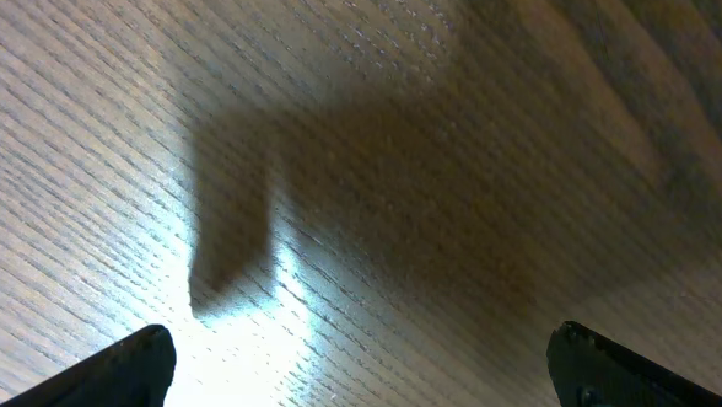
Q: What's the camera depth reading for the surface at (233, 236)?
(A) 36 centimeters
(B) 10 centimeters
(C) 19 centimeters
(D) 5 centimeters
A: B
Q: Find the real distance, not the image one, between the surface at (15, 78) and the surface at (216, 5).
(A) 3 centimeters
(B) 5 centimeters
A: B
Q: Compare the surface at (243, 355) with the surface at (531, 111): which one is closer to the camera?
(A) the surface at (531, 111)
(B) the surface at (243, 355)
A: A
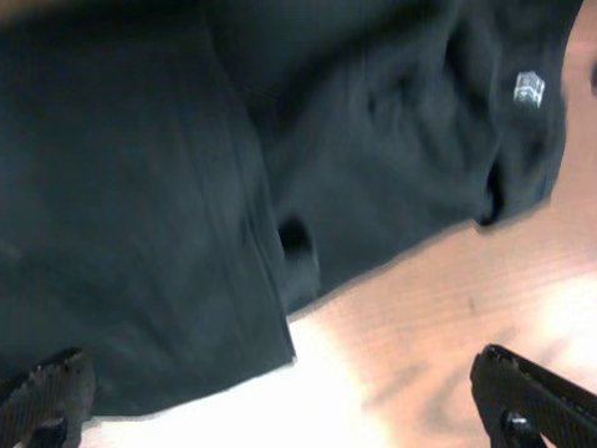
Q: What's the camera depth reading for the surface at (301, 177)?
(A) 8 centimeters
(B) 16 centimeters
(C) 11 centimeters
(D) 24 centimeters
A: D
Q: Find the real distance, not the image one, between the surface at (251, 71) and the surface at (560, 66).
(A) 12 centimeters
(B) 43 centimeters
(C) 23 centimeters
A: C
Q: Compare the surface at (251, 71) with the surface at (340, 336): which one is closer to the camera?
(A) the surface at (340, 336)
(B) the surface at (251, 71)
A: B
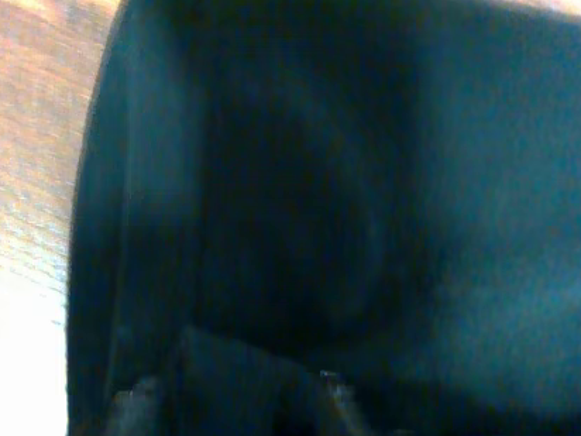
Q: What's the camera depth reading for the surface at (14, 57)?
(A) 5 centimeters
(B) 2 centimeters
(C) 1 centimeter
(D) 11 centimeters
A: D
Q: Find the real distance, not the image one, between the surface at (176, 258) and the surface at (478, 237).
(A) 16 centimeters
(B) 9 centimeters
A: B
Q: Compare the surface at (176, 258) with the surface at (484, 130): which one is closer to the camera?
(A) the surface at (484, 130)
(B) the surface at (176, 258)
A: B
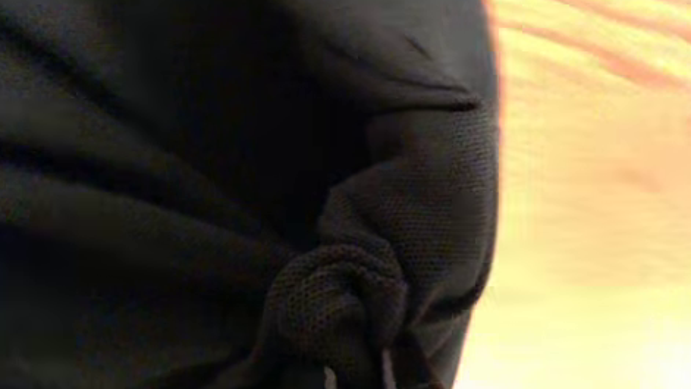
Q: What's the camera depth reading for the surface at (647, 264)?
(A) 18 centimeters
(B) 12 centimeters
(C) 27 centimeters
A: A
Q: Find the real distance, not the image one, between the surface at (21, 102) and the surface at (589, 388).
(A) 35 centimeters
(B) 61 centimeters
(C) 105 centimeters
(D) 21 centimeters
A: D
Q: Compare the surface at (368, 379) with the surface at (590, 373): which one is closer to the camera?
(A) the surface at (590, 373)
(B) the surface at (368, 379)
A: B
